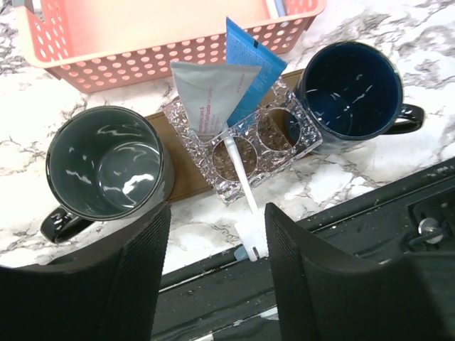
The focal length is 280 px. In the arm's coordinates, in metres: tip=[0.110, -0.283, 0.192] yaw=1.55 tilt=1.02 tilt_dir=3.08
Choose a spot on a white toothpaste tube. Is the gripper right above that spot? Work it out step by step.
White toothpaste tube: at (212, 92)
Going straight down, the gripper lands at: (212, 212)
Offset right in the image ~ -0.004 m
Offset up in the image ~ 0.073 m
Image right, in the arm's axes = (cos(yaw), sin(yaw)) = (cos(1.55), sin(1.55)) = (0.021, 1.000)
Image up, in the arm's axes = (-sin(yaw), cos(yaw)) = (-1.000, 0.021)
Move = offset right * image right + offset up * image up = -0.004 * (0.021, 1.000) + 0.073 * (-1.000, 0.021) = (-0.073, -0.002) m
Goal = tip + move = (0.110, -0.283) + (-0.073, -0.002) = (0.037, -0.285) m
Length of the move = sqrt((-0.073)**2 + (-0.002)**2) = 0.073 m
Lined up (within 0.02 m)? 0.073 >= 0.02, so no
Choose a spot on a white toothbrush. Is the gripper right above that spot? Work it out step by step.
White toothbrush: at (242, 177)
Going straight down, the gripper lands at: (212, 212)
Offset right in the image ~ 0.020 m
Offset up in the image ~ 0.025 m
Image right, in the arm's axes = (cos(yaw), sin(yaw)) = (cos(1.55), sin(1.55)) = (0.021, 1.000)
Image up, in the arm's axes = (-sin(yaw), cos(yaw)) = (-1.000, 0.021)
Move = offset right * image right + offset up * image up = 0.020 * (0.021, 1.000) + 0.025 * (-1.000, 0.021) = (-0.025, 0.021) m
Goal = tip + move = (0.110, -0.283) + (-0.025, 0.021) = (0.085, -0.262) m
Length of the move = sqrt((-0.025)**2 + 0.021**2) = 0.033 m
Lined up (within 0.02 m)? 0.033 >= 0.02, so no
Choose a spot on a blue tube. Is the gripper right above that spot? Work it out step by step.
Blue tube: at (261, 78)
Going straight down, the gripper lands at: (212, 212)
Offset right in the image ~ 0.029 m
Offset up in the image ~ 0.088 m
Image right, in the arm's axes = (cos(yaw), sin(yaw)) = (cos(1.55), sin(1.55)) = (0.021, 1.000)
Image up, in the arm's axes = (-sin(yaw), cos(yaw)) = (-1.000, 0.021)
Move = offset right * image right + offset up * image up = 0.029 * (0.021, 1.000) + 0.088 * (-1.000, 0.021) = (-0.087, 0.031) m
Goal = tip + move = (0.110, -0.283) + (-0.087, 0.031) = (0.023, -0.252) m
Length of the move = sqrt((-0.087)**2 + 0.031**2) = 0.092 m
Lined up (within 0.02 m)? 0.092 >= 0.02, so no
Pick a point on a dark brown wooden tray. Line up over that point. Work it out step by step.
Dark brown wooden tray: at (182, 165)
Going straight down, the gripper lands at: (212, 212)
Offset right in the image ~ -0.034 m
Offset up in the image ~ 0.051 m
Image right, in the arm's axes = (cos(yaw), sin(yaw)) = (cos(1.55), sin(1.55)) = (0.021, 1.000)
Image up, in the arm's axes = (-sin(yaw), cos(yaw)) = (-1.000, 0.021)
Move = offset right * image right + offset up * image up = -0.034 * (0.021, 1.000) + 0.051 * (-1.000, 0.021) = (-0.052, -0.033) m
Goal = tip + move = (0.110, -0.283) + (-0.052, -0.033) = (0.058, -0.316) m
Length of the move = sqrt((-0.052)**2 + (-0.033)**2) = 0.062 m
Lined up already (within 0.02 m)? 0.062 >= 0.02, so no
